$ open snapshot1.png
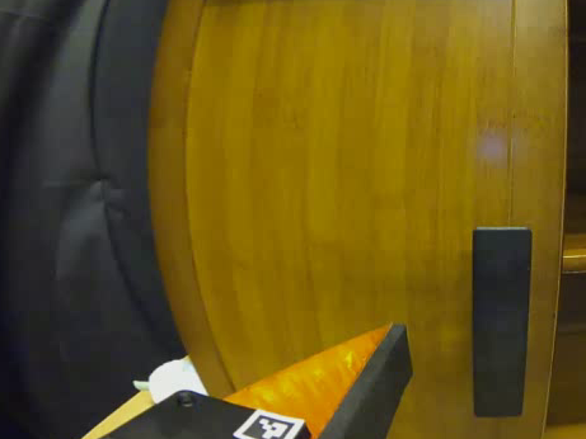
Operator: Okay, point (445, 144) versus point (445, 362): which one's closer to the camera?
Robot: point (445, 144)
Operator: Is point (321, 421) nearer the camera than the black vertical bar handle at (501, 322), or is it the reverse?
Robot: point (321, 421)
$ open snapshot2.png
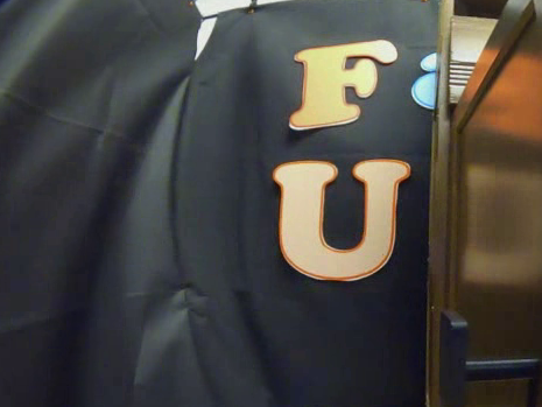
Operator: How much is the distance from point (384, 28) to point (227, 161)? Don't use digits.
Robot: sixty centimetres
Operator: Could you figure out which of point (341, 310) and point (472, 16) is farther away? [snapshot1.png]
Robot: point (341, 310)
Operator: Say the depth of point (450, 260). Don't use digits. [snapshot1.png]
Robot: twenty-two centimetres
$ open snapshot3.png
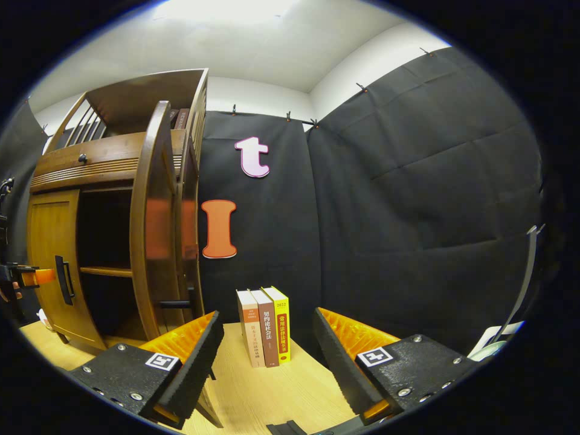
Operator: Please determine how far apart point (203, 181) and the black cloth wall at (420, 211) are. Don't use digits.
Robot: one hundred two centimetres
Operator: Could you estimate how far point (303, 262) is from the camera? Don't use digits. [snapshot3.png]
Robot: one hundred four centimetres
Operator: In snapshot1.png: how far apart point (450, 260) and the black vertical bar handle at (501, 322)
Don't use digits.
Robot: five centimetres
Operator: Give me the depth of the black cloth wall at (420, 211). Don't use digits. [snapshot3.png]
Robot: sixty-one centimetres
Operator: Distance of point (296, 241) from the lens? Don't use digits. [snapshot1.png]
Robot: twenty-five centimetres
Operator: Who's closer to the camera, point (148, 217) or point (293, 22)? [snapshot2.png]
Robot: point (148, 217)
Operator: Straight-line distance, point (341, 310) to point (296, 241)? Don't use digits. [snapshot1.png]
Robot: six centimetres
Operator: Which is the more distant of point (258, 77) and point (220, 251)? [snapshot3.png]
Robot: point (258, 77)
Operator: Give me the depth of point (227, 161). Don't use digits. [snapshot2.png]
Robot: one hundred two centimetres
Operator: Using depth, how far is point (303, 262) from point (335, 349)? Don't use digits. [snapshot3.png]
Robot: ninety-eight centimetres
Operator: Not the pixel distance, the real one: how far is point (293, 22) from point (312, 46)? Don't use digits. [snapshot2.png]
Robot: sixteen centimetres
